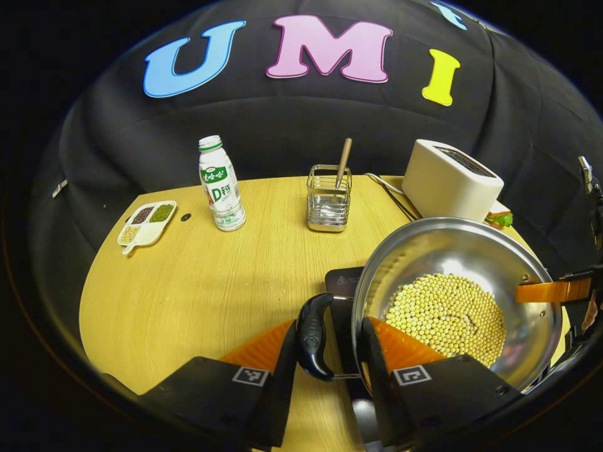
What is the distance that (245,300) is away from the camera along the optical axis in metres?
0.27

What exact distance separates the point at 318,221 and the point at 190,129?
1.656 ft

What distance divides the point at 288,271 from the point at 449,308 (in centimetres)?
23.5

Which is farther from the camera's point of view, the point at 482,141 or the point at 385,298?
the point at 482,141

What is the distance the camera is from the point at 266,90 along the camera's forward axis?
438 millimetres

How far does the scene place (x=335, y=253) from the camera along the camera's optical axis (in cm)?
32.6

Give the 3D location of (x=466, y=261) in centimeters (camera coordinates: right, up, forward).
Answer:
(21.3, -5.4, 19.5)

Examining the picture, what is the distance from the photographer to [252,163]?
60.8 cm

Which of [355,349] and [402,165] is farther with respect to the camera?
[402,165]

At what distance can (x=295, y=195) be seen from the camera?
18.43 inches

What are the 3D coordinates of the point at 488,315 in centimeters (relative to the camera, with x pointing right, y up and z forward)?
(22.9, -13.0, 14.4)

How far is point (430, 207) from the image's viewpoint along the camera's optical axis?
340 mm

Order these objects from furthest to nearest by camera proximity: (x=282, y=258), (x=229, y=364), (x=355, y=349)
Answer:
(x=282, y=258) > (x=355, y=349) > (x=229, y=364)

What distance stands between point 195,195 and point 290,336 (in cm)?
51.7

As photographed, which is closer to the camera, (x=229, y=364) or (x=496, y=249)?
(x=229, y=364)

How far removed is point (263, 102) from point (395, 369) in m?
0.64

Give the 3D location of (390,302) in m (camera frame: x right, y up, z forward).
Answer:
(0.091, -0.092, 0.183)

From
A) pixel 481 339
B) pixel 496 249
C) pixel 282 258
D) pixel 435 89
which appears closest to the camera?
pixel 481 339

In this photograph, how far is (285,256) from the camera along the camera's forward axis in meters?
0.33

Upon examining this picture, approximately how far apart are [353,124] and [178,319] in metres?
0.70

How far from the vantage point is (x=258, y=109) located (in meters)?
0.48

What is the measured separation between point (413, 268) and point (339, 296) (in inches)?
3.68

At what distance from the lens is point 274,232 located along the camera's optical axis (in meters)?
0.38
